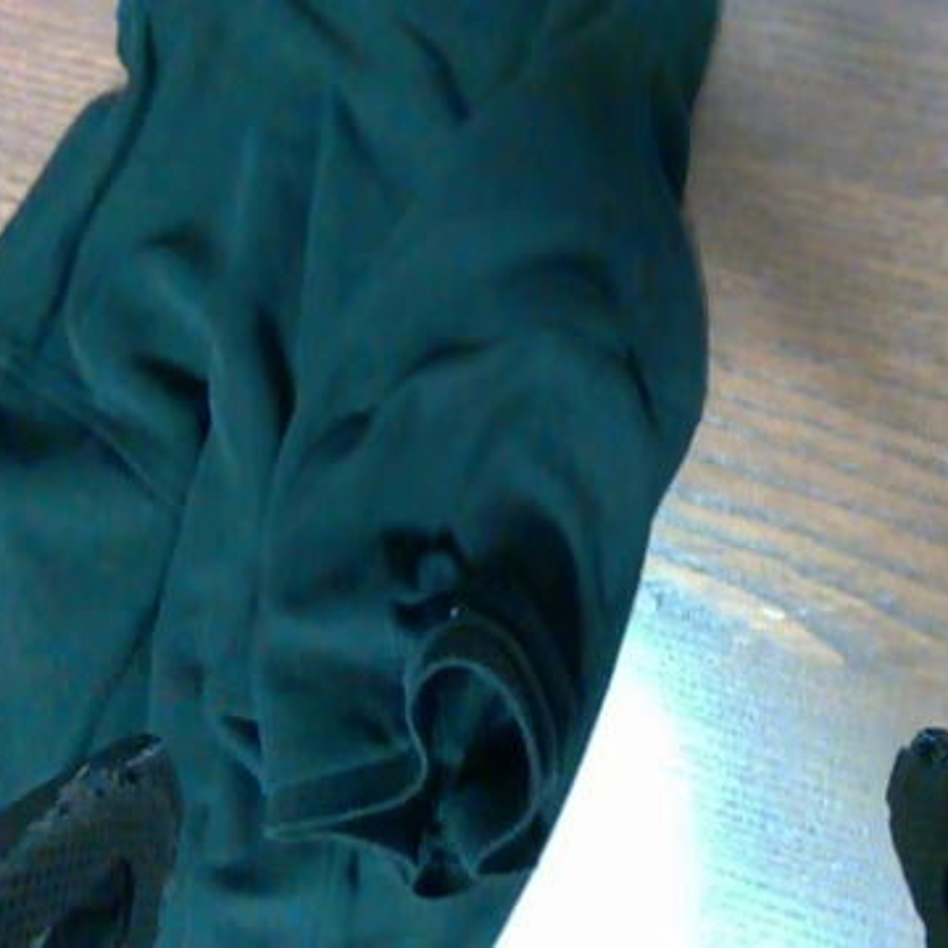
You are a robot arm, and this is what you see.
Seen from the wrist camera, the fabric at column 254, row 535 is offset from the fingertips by 0.084 m left.
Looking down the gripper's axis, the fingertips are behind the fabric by 0.148 m.
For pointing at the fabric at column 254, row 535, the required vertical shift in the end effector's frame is down.
